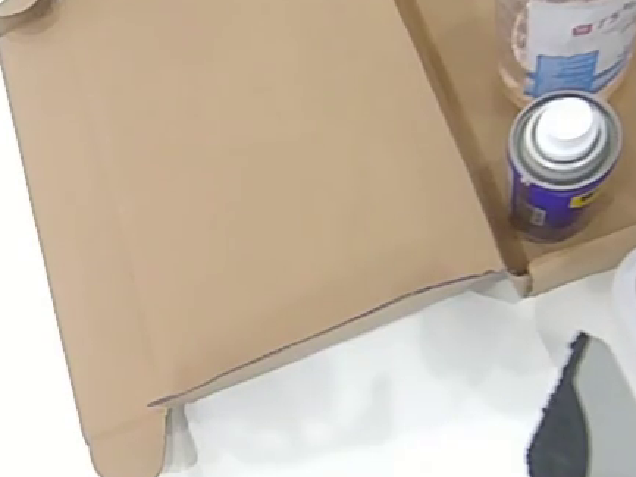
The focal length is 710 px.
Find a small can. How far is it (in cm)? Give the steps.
Position in the image: (564, 144)
Opposite edges: (508, 166), (613, 166)
Apparent size = 613 − 508 = 105 px
Physical size ≈ 4.1 cm
Distance from the camera = focal length × physical size ÷ apparent size = 710 × 4.1 ÷ 105 = 27.7 cm
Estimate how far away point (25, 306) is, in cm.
48.0
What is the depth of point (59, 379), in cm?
46.4
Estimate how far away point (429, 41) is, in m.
0.401
